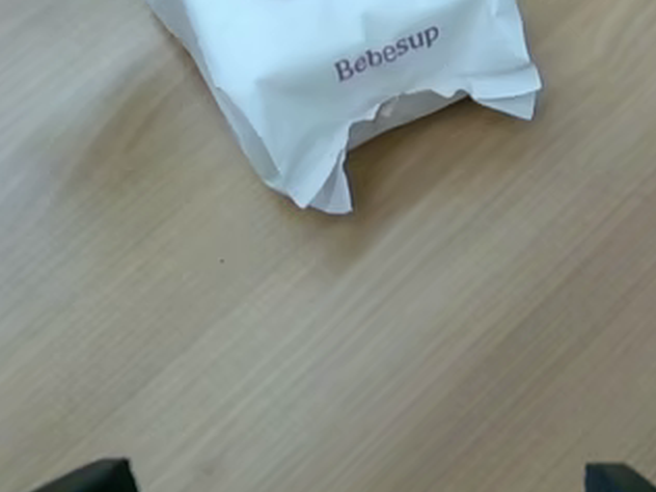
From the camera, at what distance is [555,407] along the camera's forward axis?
28.3cm

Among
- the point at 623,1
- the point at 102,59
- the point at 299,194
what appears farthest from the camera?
the point at 102,59

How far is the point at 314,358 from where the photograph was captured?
0.31 m

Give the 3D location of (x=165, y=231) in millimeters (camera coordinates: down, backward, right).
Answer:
(-6, -345, -65)

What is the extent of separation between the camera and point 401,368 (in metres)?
0.30

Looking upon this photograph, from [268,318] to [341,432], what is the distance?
0.06 meters

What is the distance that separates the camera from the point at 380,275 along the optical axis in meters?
0.32

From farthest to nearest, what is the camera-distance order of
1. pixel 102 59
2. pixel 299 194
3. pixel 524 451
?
pixel 102 59
pixel 299 194
pixel 524 451

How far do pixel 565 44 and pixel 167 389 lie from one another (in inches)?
8.81

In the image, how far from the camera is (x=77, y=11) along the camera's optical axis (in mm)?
407

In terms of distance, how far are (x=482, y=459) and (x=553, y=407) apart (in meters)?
0.03

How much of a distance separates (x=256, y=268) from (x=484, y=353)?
9.7cm

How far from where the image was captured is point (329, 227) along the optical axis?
33.3 centimetres

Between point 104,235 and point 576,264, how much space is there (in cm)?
19.2

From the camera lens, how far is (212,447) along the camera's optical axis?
0.984 feet

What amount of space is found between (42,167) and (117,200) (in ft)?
0.13

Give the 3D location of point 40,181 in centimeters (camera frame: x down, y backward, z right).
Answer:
(-2.7, -36.6, -12.0)

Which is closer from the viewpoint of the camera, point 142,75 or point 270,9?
point 270,9

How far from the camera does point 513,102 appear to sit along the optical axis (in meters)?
0.32

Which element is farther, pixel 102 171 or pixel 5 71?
pixel 5 71

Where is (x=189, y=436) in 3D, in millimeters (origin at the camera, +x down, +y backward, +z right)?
(70, -303, -49)

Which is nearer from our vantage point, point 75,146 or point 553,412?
point 553,412

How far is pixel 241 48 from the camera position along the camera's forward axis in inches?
11.59
